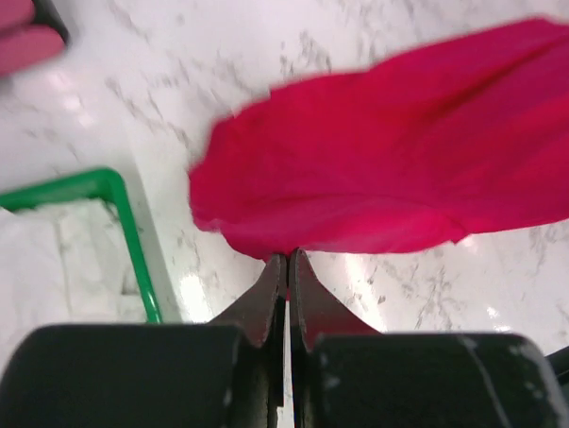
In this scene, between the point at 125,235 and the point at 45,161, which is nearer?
the point at 125,235

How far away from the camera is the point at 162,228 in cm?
40.9

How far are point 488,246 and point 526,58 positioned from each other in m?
0.259

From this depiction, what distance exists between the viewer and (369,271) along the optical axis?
0.437 m

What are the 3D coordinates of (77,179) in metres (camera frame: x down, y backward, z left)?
(-0.032, -0.343, 0.191)

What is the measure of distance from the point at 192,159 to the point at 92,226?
126mm

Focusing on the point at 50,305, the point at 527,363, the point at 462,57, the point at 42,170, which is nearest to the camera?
the point at 527,363

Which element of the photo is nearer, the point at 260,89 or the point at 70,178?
the point at 70,178

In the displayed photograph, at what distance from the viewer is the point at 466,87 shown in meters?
0.278

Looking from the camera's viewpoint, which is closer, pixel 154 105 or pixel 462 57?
pixel 462 57

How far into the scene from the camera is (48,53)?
0.393 m

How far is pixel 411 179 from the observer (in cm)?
26.3

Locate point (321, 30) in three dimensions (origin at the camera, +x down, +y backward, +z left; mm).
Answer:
(-232, -463, -47)

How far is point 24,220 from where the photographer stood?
36.3 centimetres

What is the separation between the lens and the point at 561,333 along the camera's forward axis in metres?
0.464

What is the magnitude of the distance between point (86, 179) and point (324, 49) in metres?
0.314

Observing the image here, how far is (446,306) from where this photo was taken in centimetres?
44.6

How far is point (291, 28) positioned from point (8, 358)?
475 millimetres

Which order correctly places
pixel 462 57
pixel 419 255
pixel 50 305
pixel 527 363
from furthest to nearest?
pixel 419 255
pixel 50 305
pixel 462 57
pixel 527 363

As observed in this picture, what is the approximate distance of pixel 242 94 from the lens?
43.9 centimetres

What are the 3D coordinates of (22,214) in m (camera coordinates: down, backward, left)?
(0.001, -0.356, 0.251)

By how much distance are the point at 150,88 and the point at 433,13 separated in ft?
1.255

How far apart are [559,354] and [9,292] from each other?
25.09 inches
